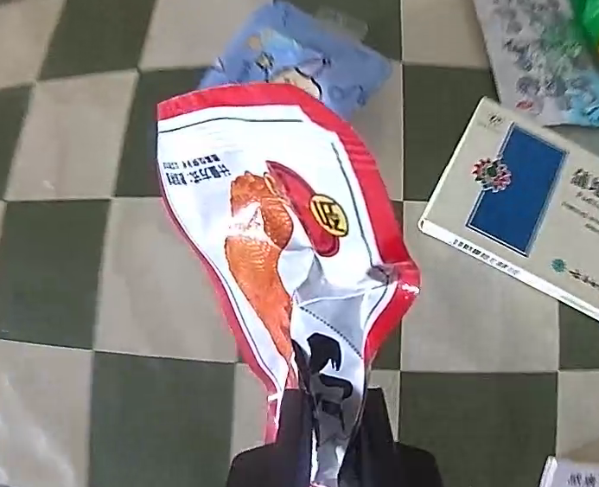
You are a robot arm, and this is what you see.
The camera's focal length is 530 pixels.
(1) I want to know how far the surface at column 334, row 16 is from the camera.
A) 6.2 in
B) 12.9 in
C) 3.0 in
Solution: B)
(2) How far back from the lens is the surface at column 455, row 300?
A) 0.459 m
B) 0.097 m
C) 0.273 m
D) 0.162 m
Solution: C)
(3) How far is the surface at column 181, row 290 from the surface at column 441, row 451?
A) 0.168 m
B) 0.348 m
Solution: A)
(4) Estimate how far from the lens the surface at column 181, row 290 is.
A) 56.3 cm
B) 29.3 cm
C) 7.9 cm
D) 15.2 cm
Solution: B)
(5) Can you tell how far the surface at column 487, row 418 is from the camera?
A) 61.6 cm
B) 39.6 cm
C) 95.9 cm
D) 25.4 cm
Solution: D)
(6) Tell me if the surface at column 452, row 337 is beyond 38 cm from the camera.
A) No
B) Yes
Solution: A)
